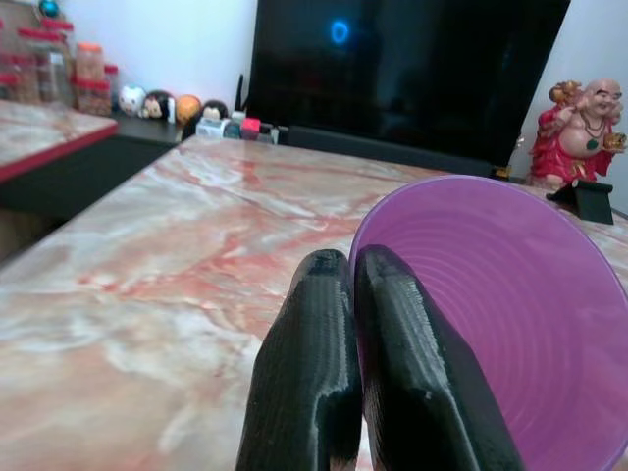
the spot at pixel [265, 377] vs the spot at pixel [600, 368] farther: the spot at pixel [600, 368]
the spot at pixel [9, 143] distance to camera: 58.9 cm
camera-to-spot at pixel [215, 255] distance: 38.4 cm
the spot at pixel [95, 217] vs the spot at pixel [553, 326] nearer: the spot at pixel [553, 326]
camera range to the spot at pixel [556, 388]: 11.1 cm
estimated 3D distance, the spot at pixel [556, 388] to the spot at pixel [215, 255]: 32.0 cm
